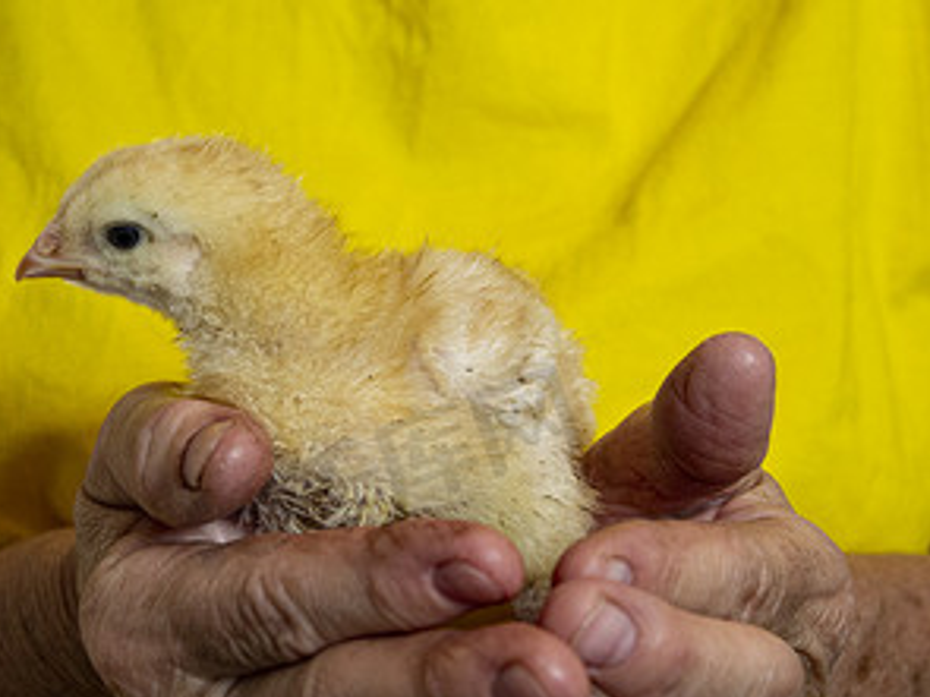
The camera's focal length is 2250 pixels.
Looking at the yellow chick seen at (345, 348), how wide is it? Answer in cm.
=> 6.2 centimeters
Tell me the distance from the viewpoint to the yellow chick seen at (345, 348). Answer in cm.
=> 42.5 centimeters
